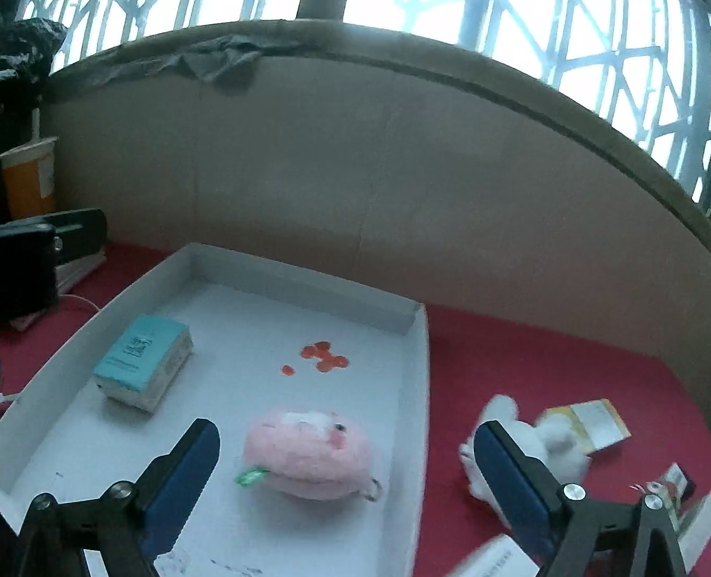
Q: What distance separates pixel x=279, y=372 from the camera? I need it in m. Digits only.
A: 0.249
Q: Can you estimate how far pixel x=602, y=397 is from pixel x=360, y=97? I need it in m. Digits only.
A: 0.437
Q: depth of pixel x=364, y=211
I need it in m. Digits only.
A: 0.345
Q: Q: distance between pixel x=279, y=372 and pixel x=517, y=258? I need it in m. Digits only.
A: 0.299
